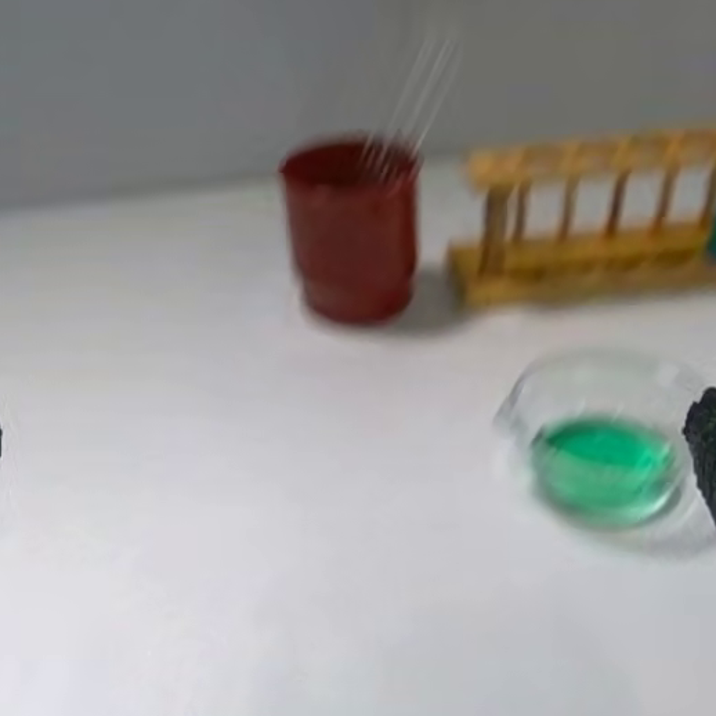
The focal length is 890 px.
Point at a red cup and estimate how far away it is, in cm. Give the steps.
Position in the image: (375, 278)
Endpoints: (349, 138), (349, 322)
Apparent size = 322 − 138 = 184 px
Physical size ≈ 11.2 cm
Distance = focal length × physical size / apparent size = 890 × 11.2 / 184 = 54.2 cm
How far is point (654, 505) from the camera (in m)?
0.40
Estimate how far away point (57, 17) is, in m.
0.63
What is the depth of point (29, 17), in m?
0.63
